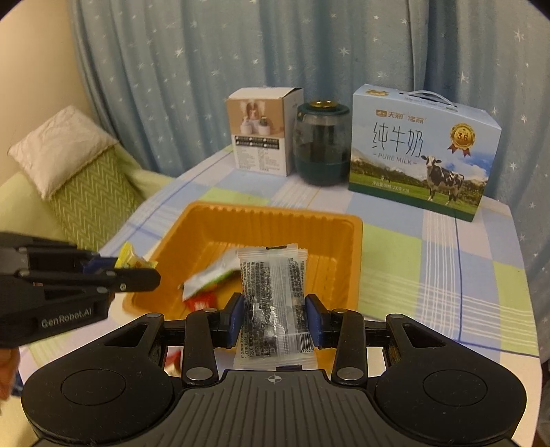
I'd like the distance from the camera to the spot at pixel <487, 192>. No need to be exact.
about 49 cm
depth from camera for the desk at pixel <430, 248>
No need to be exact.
about 37 cm
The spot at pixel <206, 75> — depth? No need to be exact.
about 72 cm
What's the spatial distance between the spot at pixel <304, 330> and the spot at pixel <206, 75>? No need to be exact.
about 87 cm
